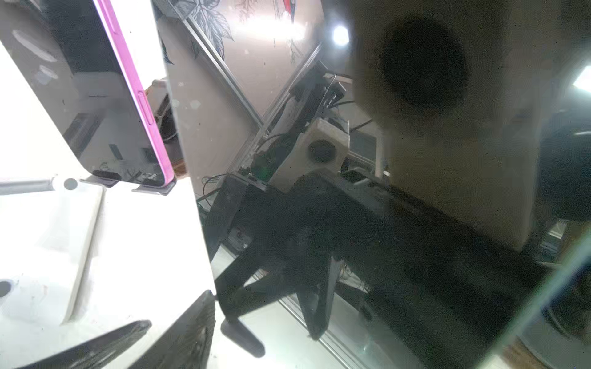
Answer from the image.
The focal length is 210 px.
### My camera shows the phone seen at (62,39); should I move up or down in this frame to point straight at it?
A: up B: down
A: up

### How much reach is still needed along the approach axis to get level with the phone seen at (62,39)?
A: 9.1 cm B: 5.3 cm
B: 5.3 cm

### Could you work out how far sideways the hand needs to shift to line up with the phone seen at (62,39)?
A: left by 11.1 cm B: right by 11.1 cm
A: left by 11.1 cm

